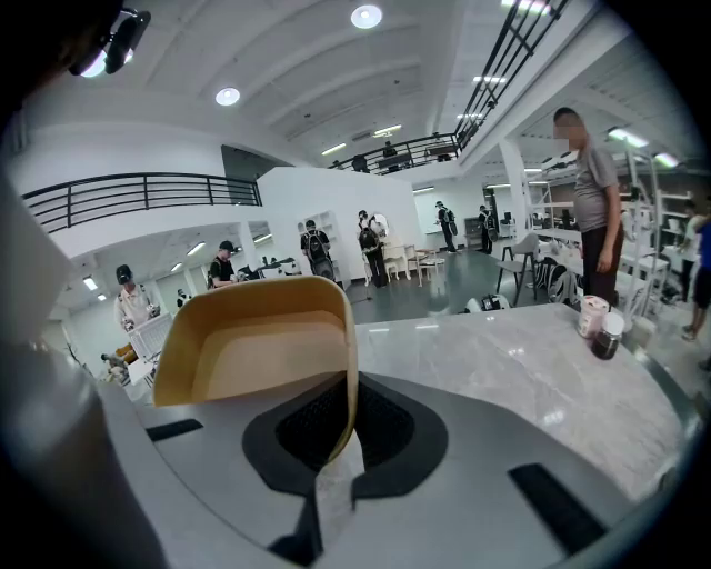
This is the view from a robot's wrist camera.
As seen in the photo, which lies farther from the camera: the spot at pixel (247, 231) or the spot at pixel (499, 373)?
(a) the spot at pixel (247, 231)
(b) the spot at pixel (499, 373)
(a)
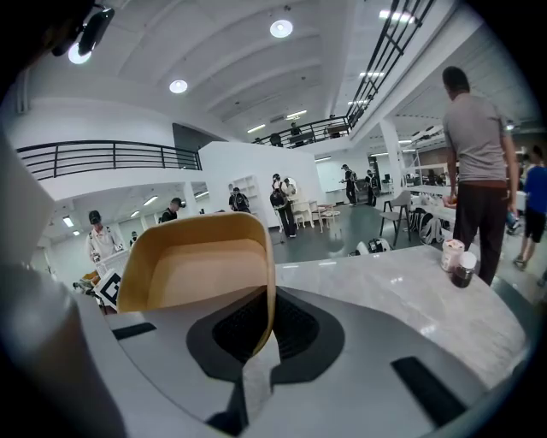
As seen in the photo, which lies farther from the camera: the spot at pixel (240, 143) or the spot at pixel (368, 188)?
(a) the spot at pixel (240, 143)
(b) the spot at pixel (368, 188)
(b)
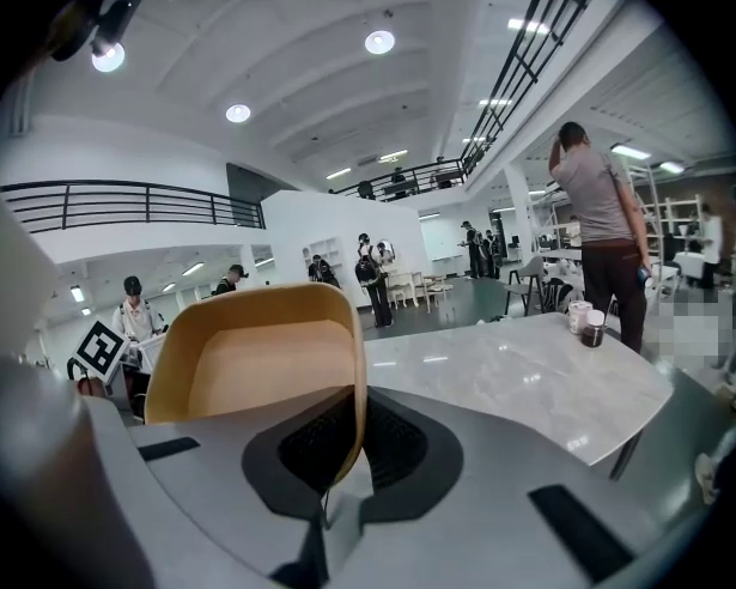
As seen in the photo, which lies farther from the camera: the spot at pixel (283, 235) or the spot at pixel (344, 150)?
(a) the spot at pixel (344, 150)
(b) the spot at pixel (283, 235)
(a)
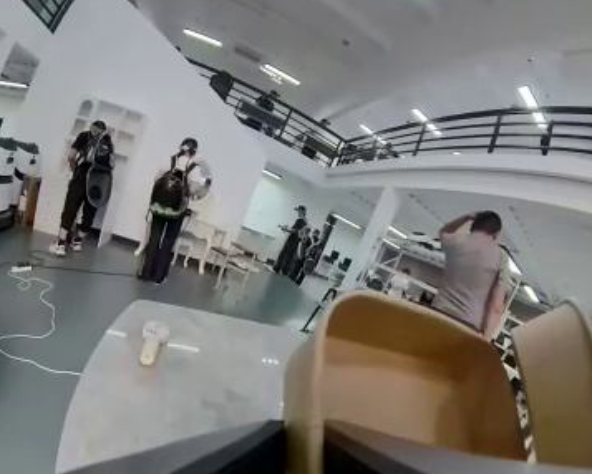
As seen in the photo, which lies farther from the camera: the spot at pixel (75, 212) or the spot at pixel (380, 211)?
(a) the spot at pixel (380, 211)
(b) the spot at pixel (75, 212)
(a)
